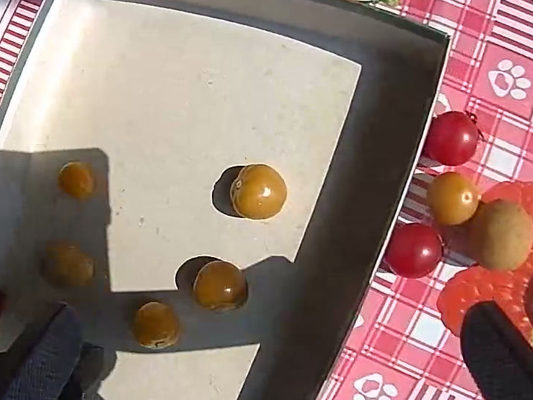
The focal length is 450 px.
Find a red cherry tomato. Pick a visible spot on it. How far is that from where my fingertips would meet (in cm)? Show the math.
Where the fingertips would meet: pixel (272, 301), depth ≈ 12.9 cm
Red cherry tomato: pixel (413, 253), depth ≈ 16.4 cm
Ahead = object depth − fingertip depth = 16.4 − 12.9 = 3.5 cm
Right of the fingertips ≈ 5.3 cm
Down from the fingertips ≈ -0.7 cm
Total distance = √(ahead² + right² + down²) = √(3.5² + 5.3² + (-0.7)²) = 6.4 cm
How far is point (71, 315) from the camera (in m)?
0.10
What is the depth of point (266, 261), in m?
0.20
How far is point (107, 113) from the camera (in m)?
0.23
